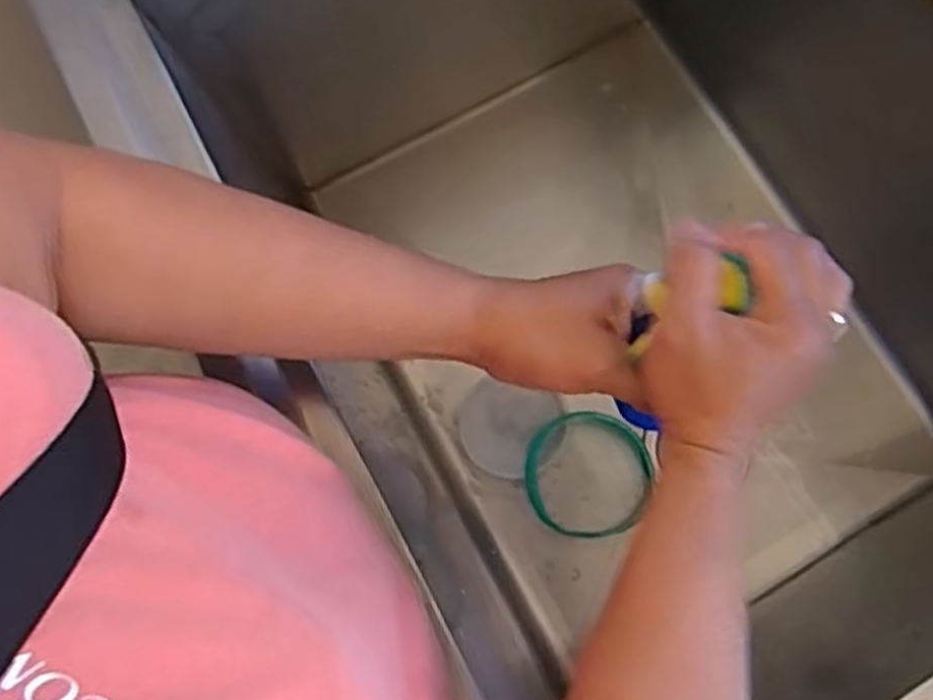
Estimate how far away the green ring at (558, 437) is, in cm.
81.0
